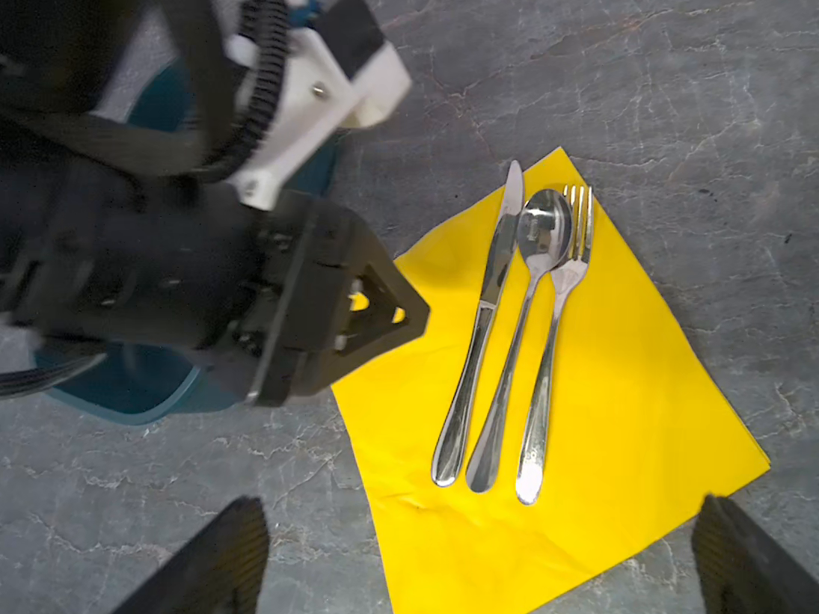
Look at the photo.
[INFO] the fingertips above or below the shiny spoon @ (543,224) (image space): below
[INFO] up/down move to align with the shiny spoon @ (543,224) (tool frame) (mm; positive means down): +42
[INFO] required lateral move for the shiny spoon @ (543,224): right
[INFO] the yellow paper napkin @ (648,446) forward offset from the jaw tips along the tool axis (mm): 120
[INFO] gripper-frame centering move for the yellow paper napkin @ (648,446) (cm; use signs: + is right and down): +9, +11
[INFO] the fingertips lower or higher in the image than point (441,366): lower
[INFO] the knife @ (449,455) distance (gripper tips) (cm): 20
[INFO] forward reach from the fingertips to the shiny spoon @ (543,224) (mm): 211
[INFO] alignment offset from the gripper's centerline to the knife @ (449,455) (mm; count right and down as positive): -14, +143
